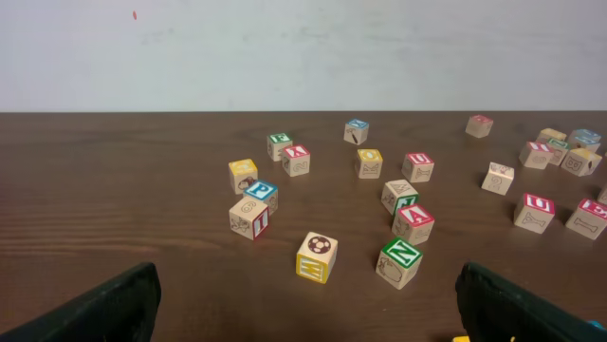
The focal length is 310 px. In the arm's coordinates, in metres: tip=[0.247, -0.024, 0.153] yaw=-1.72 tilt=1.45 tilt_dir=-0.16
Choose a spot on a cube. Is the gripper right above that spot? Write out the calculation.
Cube: pixel (317, 253)
Spot straight below the gripper: below the image
Offset right in the image ≈ 0.019 m
Offset up in the image ≈ 0.130 m
Image right, in the arm's axes = (cos(yaw), sin(yaw)) = (cos(-1.72), sin(-1.72)) = (-0.149, -0.989)
Image up, in the arm's axes = (-sin(yaw), cos(yaw)) = (0.989, -0.149)
Move = offset right × image right + offset up × image up = 0.019 × (-0.149, -0.989) + 0.130 × (0.989, -0.149) = (0.126, -0.038) m
Goal = tip + move = (0.247, -0.024) + (0.126, -0.038) = (0.373, -0.062) m
Length of the move = √(0.126² + (-0.038)²) = 0.132 m
Lined up (within 0.02 m)? 0.132 ≥ 0.02, so no
